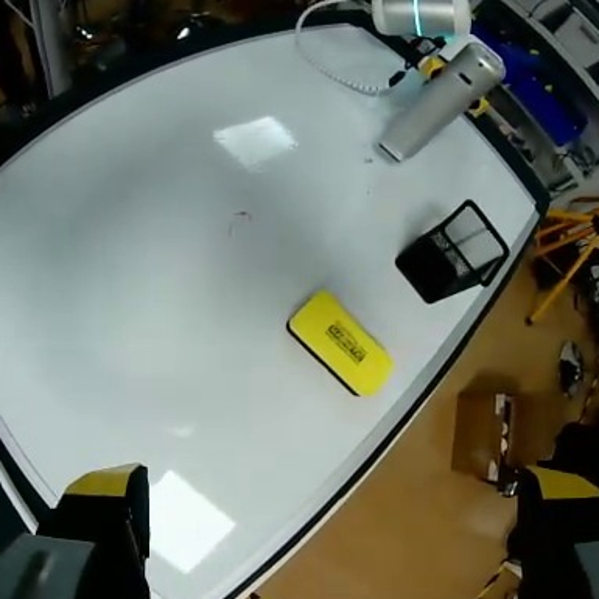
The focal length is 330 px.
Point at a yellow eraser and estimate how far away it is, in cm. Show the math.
Pixel: (322, 327)
Edges: (303, 306), (381, 384)
Span in pixels = sqrt((381 - 303)**2 + (384 - 306)**2) = 110 px
Real span ~ 10.9 cm
Depth = focal length * real span / span in pixels = 330 * 10.9 / 110 = 32.7 cm
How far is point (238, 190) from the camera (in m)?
0.334
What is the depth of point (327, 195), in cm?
37.2
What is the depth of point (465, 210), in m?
0.329
